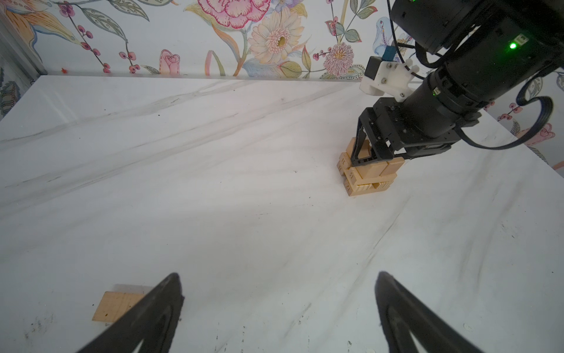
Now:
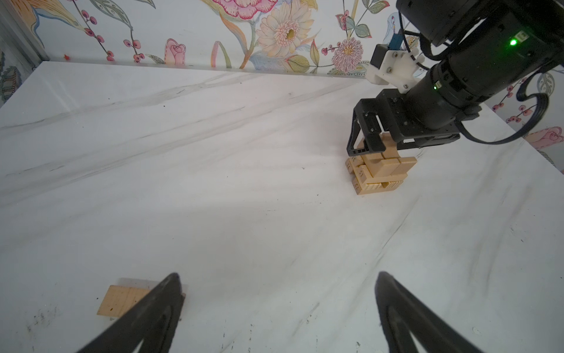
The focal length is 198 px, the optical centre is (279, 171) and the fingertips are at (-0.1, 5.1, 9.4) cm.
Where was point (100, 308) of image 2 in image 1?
[95, 314]
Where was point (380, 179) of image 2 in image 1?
[370, 180]
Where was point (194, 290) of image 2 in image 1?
[189, 293]
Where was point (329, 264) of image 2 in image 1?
[321, 265]
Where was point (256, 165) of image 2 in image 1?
[249, 170]
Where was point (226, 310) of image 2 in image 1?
[220, 313]
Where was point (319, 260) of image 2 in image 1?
[311, 261]
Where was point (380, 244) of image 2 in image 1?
[372, 243]
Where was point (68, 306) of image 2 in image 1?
[64, 313]
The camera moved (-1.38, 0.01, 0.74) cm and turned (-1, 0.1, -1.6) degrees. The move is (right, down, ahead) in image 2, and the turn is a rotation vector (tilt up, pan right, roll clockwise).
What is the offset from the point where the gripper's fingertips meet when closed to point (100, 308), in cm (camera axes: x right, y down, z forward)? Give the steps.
In image 1: (95, 314)
Lens distortion: small
Without the rotation = (95, 314) rotated by (1, -0.1, 1.6) degrees = (93, 304)
Disparity in x = 93 - 100 = -7 px, too small to triangulate
Depth by eye ~ 19.6 cm
Right of the camera ~ -17.7 cm
Down from the camera ~ 12.7 cm
Offset = (right, down, depth) - fingertips = (-17.7, 12.7, 19.6) - (-0.1, 5.1, 9.4) = (-17.6, 7.6, 10.2) cm
If I closed now, would that point be between the fingertips? no
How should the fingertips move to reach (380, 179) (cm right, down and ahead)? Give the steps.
In image 1: (370, 180)
Lens distortion: small
Without the rotation = (370, 180) rotated by (1, -0.1, 1.6) degrees = (369, 179)
Disparity in x = 369 - 380 = -11 px
Pixels from centre = 369 - 279 = 90 px
Depth = (focal length * move right - pixels from centre * move ahead) / disparity = (198 * (-1.38) - 90 * 0.74) / (-11) = (-273.24 - 66.6) / (-11) = -339.84 / (-11) = 30.9 cm
Right of the camera = (x - centre x) * depth / focal length = (380 - 279) * 30.9 / 198 = 15.8 cm
Down from the camera = (y - centre y) * depth / focal length = (179 - 171) * 30.9 / 198 = 1.2 cm
Offset = (right, down, depth) - fingertips = (15.8, 1.2, 30.9) - (-0.1, 5.1, 9.4) = (15.9, -3.9, 21.5) cm
If I closed now, would that point be between the fingertips? no
